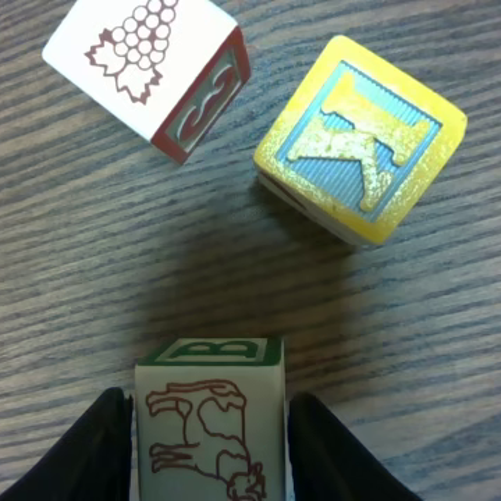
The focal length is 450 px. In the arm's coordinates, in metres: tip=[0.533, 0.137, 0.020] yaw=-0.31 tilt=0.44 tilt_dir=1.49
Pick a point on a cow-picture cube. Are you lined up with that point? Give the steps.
Cow-picture cube: at (209, 380)
Going straight down, the gripper lands at: (222, 414)
Error right in the image ~ -0.001 m
Error up in the image ~ 0.011 m
Image right, in the arm's axes = (cos(yaw), sin(yaw)) = (cos(-0.31), sin(-0.31)) = (0.952, -0.305)
Image up, in the arm's axes = (-sin(yaw), cos(yaw)) = (0.305, 0.952)
Move = error right * image right + error up * image up = -0.001 * (0.952, -0.305) + 0.011 * (0.305, 0.952) = (0.002, 0.011) m
Target = tip + move = (0.533, 0.137) + (0.002, 0.011) = (0.535, 0.148) m
Length of the move = sqrt(0.002**2 + 0.011**2) = 0.011 m
Lined up (within 0.02 m)? 0.011 < 0.02, so yes
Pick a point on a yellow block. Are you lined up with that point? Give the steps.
Yellow block: at (361, 141)
Going straight down, the gripper lands at: (222, 414)
Error right in the image ~ 0.026 m
Error up in the image ~ 0.056 m
Image right, in the arm's axes = (cos(yaw), sin(yaw)) = (cos(-0.31), sin(-0.31)) = (0.952, -0.305)
Image up, in the arm's axes = (-sin(yaw), cos(yaw)) = (0.305, 0.952)
Move = error right * image right + error up * image up = 0.026 * (0.952, -0.305) + 0.056 * (0.305, 0.952) = (0.042, 0.045) m
Target = tip + move = (0.533, 0.137) + (0.042, 0.045) = (0.575, 0.182) m
Length of the move = sqrt(0.042**2 + 0.045**2) = 0.062 m
Lined up (within 0.02 m)? 0.062 >= 0.02, so no
